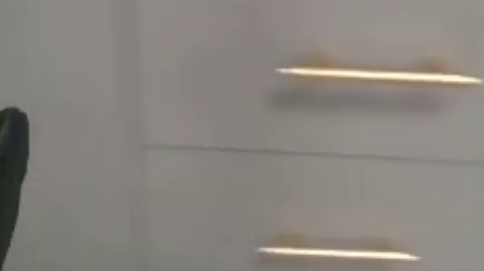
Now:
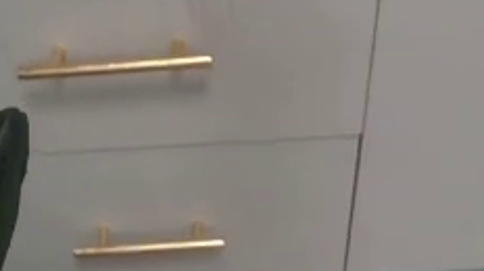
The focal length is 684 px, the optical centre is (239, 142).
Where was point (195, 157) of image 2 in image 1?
[405, 170]
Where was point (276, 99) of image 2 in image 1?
out of view
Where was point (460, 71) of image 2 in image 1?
out of view
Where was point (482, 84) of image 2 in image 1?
out of view
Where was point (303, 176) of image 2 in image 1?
out of view
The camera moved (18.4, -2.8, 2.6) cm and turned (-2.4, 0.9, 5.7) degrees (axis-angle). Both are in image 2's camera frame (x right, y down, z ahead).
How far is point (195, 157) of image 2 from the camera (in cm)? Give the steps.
In image 1: (405, 170)
Lens distortion: small
With the camera's turn undone = (405, 170) rotated by (2.4, -0.9, -5.7) degrees = (394, 125)
Disparity in x = 394 - 195 = 199 px
Pixels from centre = 394 - 239 = 155 px
Depth = (focal length * move right - pixels from centre * move ahead) / disparity = (684 * 18.4 - 155 * 2.6) / 199 = (12585.6 - 403) / 199 = 12182.6 / 199 = 61.2 cm
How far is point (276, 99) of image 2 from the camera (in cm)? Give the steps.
In image 1: out of view, so can't triangulate
Depth ≈ 57.3 cm
